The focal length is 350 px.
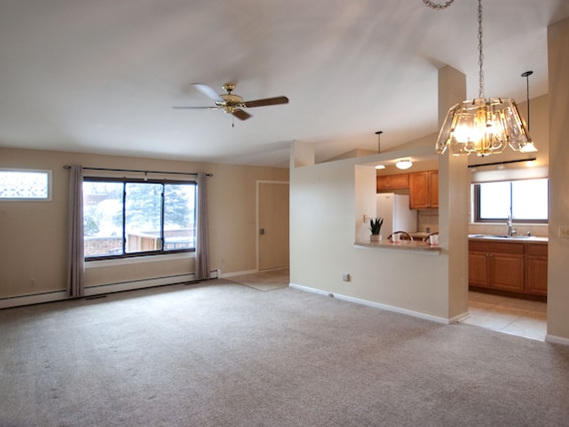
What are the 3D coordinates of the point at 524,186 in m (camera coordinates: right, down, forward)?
(4.03, -0.46, 6.02)

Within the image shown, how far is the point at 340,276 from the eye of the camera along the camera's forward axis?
5.49m

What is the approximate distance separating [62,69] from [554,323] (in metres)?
5.40

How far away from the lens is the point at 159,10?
263 centimetres

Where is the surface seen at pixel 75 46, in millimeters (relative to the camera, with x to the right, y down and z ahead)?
(-1775, -1415, 2935)

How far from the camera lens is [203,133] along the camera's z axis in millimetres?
5409

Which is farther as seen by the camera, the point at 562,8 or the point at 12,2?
the point at 562,8

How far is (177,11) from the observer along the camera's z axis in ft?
8.79

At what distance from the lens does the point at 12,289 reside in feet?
16.8

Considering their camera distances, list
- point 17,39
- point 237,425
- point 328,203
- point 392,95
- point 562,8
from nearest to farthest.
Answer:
point 237,425
point 17,39
point 562,8
point 392,95
point 328,203

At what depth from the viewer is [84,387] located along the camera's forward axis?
2.70 meters

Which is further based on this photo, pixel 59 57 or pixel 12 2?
pixel 59 57

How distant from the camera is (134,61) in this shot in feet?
10.8

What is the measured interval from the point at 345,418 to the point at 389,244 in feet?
9.38

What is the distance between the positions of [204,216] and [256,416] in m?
4.98

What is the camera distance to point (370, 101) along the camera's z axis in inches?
194

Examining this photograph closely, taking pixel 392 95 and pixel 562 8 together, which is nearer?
pixel 562 8

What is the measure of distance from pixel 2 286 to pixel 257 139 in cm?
444

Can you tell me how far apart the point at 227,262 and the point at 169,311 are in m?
2.70

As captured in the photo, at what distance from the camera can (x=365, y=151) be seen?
7711mm

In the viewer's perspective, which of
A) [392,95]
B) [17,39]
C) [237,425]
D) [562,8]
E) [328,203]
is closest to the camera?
[237,425]

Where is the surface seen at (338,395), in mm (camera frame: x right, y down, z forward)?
(391, 1328, 2580)

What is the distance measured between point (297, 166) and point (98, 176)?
3.41 meters
